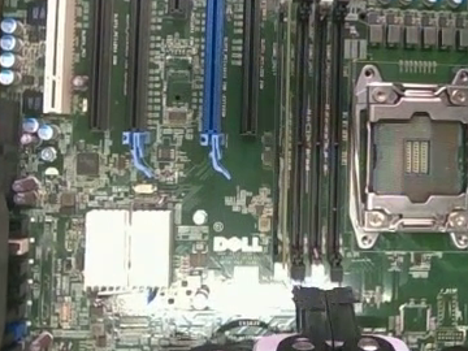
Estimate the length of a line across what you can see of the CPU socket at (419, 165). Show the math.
Real size ~ 8.3 cm
Edge pixels: (419, 85), (419, 232)
Apparent size = 232 - 85 = 147 px
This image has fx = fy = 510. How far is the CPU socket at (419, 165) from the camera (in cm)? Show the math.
Depth = focal length * real size / apparent size = 510 * 8.3 / 147 = 28.8 cm
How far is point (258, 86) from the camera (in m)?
0.29
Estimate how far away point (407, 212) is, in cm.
29.0
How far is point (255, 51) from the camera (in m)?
0.29
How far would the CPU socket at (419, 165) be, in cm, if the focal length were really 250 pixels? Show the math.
Depth = focal length * real size / apparent size = 250 * 8.3 / 147 = 14.1 cm
